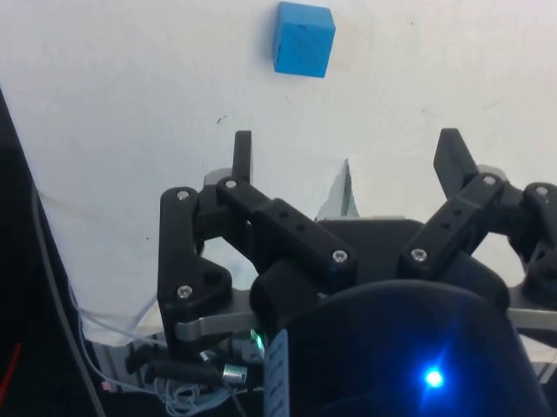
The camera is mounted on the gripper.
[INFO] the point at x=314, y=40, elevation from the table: 2 inches.
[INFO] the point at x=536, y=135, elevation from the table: 0 inches.
